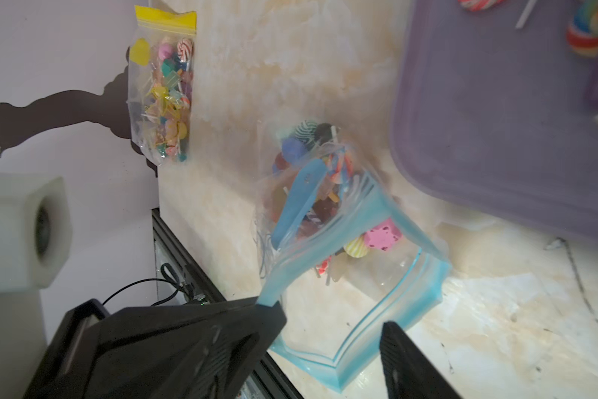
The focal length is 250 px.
[INFO] the tray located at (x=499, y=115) lateral offset from jaws: Right: 0.093 meters
[INFO] Image up/down needed from the gripper's centerline for the tray: Up
[INFO] the tray distance to camera: 0.122 meters
